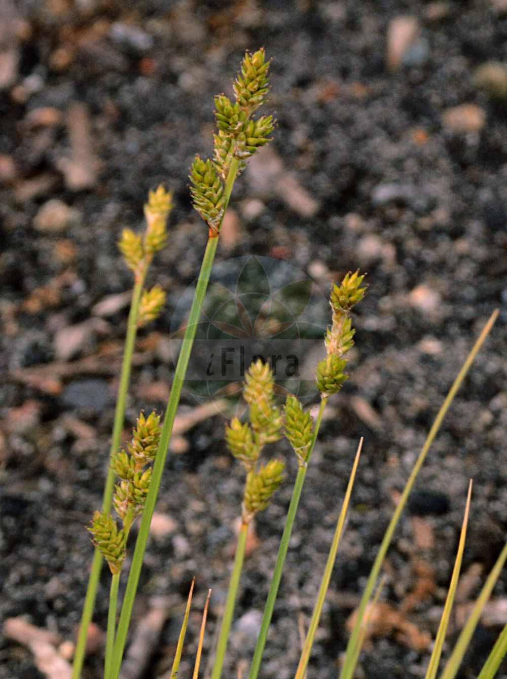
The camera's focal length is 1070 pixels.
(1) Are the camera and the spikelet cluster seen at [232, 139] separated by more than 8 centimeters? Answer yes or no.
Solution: Yes.
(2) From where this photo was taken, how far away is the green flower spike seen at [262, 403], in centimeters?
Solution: About 16.7 centimeters.
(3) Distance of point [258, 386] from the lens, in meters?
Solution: About 0.169 meters.
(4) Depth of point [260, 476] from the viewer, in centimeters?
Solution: About 16.7 centimeters.
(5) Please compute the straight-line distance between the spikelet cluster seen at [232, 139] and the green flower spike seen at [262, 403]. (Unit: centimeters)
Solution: About 4.2 centimeters.
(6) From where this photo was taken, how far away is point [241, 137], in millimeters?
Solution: About 168 millimeters.
